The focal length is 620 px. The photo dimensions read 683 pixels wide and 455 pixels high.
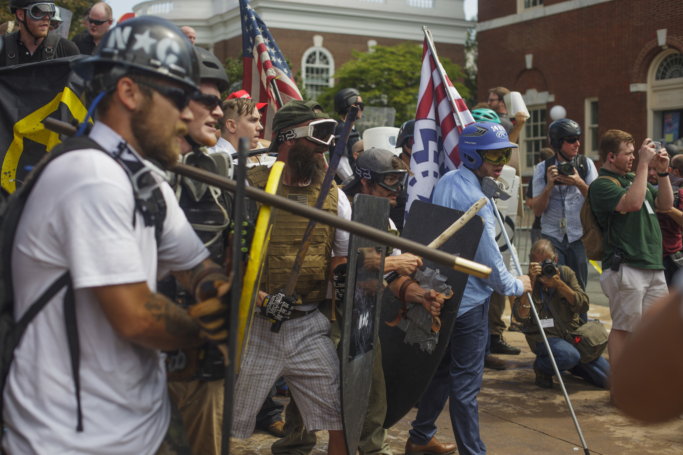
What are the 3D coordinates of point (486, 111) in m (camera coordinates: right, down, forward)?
(1.30, -1.04, 5.61)

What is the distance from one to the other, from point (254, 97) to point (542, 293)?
3.14 meters

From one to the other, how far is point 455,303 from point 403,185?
223 cm

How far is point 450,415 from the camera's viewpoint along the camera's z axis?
12.6 feet

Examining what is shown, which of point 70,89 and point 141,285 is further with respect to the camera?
point 70,89

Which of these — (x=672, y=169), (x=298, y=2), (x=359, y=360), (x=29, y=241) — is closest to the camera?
(x=29, y=241)

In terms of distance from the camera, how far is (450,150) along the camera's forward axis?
4.92 metres

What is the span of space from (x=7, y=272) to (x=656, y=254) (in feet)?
15.5

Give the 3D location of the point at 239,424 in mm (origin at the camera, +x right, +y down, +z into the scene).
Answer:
(-520, 1007, 3184)

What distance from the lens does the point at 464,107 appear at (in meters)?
4.91

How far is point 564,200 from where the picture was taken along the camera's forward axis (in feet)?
20.2

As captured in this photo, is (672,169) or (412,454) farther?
(672,169)

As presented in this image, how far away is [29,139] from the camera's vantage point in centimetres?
374

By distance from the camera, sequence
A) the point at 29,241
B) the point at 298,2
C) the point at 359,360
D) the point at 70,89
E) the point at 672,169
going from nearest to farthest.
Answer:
1. the point at 29,241
2. the point at 359,360
3. the point at 70,89
4. the point at 672,169
5. the point at 298,2

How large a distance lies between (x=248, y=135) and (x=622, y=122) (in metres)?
18.8

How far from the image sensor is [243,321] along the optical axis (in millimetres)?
1876

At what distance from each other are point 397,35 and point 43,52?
3422cm

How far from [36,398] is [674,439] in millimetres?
4094

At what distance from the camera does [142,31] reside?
1.69 m

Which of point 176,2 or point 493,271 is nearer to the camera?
point 493,271

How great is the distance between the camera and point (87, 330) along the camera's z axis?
1.58m

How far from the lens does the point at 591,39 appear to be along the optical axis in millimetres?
20969

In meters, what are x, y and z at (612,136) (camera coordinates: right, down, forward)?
(2.20, -0.74, 5.07)
